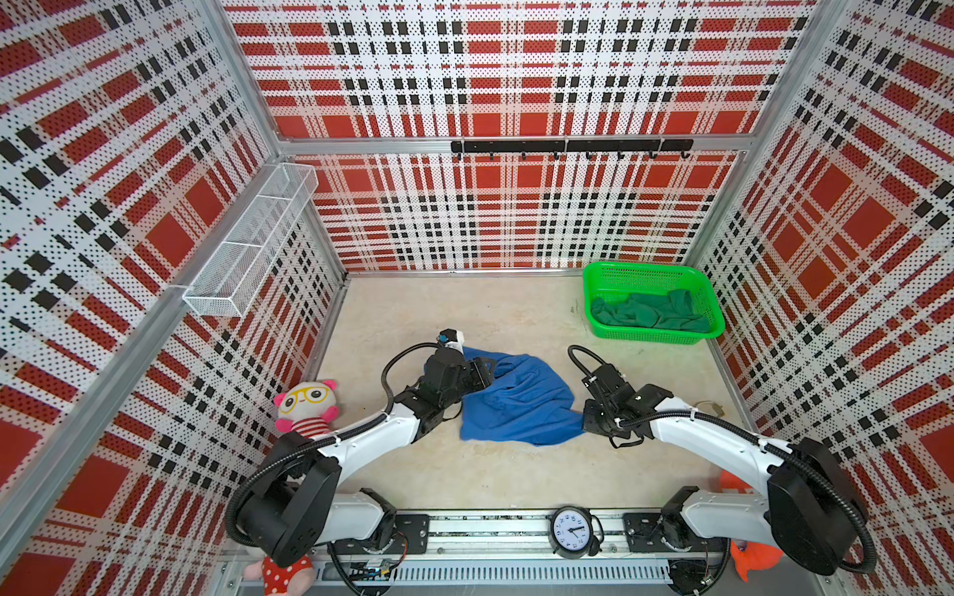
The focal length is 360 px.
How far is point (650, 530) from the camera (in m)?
0.745
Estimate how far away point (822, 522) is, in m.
0.409
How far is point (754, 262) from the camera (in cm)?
94.6
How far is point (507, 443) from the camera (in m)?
0.864
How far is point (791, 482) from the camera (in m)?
0.416
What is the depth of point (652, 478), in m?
0.825
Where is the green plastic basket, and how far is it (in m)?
(602, 280), 1.145 m
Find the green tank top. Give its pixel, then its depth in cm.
(673, 311), 110.9 cm
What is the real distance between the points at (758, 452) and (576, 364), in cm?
31.3
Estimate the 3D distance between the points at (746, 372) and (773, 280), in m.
0.265
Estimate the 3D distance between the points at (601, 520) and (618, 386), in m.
0.315
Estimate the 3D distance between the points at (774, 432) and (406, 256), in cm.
115.9
